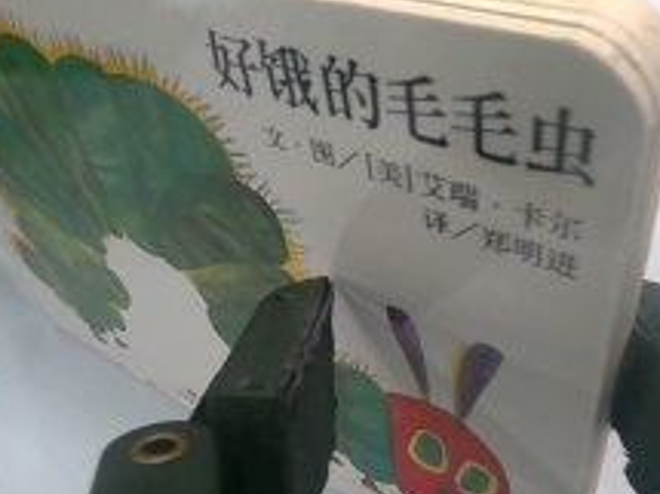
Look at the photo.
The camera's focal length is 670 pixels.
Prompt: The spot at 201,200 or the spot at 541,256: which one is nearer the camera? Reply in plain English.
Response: It looks like the spot at 541,256 is nearer.

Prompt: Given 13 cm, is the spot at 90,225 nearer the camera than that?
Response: no

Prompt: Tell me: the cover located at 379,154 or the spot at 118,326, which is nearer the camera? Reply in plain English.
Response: The cover located at 379,154 is closer to the camera.

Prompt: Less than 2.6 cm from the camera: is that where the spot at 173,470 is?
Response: no

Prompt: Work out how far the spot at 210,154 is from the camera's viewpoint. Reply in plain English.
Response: 9.6 cm or so.

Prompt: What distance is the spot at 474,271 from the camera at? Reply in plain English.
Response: Around 7.5 cm.

